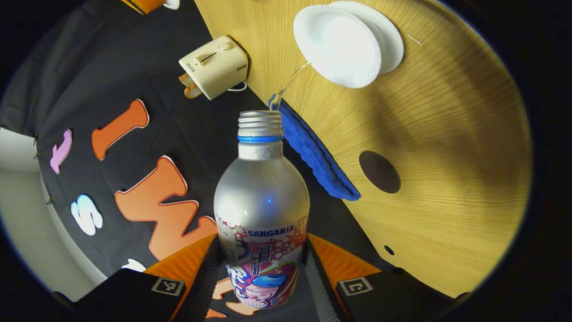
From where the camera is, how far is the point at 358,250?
535 millimetres

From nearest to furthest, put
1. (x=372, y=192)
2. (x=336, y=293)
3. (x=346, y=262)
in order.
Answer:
(x=336, y=293) → (x=346, y=262) → (x=372, y=192)

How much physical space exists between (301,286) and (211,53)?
0.86m

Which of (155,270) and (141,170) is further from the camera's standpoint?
(141,170)

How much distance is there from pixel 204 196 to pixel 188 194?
0.183 ft

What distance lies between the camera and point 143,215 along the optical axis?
45.1 cm

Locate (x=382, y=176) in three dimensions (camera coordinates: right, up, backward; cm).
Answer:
(16.2, -2.7, -27.2)

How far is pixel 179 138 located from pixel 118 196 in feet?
1.20

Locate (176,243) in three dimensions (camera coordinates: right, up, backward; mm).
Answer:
(-348, -311, -453)

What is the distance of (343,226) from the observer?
1.788ft

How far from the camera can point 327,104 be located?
0.28m

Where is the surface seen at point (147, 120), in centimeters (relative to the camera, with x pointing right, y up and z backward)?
(-48.8, 17.1, -49.6)

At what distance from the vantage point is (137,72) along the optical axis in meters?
0.42

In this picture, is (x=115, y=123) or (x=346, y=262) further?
(x=115, y=123)

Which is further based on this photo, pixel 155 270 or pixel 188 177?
pixel 188 177

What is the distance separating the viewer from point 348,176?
393 mm

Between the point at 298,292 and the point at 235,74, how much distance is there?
2.738 feet

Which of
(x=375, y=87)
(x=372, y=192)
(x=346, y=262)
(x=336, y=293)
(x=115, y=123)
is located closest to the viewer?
(x=336, y=293)

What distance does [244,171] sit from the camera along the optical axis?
0.10 metres

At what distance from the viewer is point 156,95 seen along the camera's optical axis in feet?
1.62

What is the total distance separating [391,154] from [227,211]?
0.729ft

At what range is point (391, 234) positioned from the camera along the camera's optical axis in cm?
36.1

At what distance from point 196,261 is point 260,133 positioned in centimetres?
9.4
